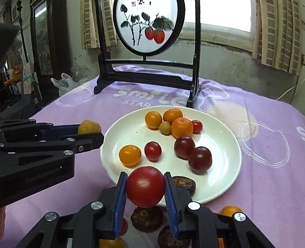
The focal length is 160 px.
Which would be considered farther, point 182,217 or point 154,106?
point 154,106

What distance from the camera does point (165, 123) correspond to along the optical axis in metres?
0.32

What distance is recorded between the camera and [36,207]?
185 millimetres

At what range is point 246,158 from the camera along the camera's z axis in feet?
0.86

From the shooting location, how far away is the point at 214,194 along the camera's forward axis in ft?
0.59

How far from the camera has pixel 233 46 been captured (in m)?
0.81

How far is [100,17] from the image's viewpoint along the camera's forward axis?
0.44 meters

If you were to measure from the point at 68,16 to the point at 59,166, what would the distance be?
1.73 m

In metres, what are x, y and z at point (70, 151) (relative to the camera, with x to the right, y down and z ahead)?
(-0.057, 0.019, 0.097)

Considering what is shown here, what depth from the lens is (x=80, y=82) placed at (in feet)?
4.28

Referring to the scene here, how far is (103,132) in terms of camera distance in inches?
13.64

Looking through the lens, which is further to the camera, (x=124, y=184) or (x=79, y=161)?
(x=79, y=161)

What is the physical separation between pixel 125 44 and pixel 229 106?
40.8 cm

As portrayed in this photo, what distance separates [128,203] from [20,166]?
0.594ft

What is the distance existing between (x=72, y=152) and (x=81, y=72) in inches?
61.10

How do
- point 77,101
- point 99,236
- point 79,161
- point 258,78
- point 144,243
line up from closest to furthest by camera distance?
1. point 99,236
2. point 144,243
3. point 79,161
4. point 77,101
5. point 258,78

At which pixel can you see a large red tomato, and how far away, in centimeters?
[145, 186], 9.8 centimeters

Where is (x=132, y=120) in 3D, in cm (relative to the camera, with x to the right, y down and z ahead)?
(-4.5, -0.8, 34.9)
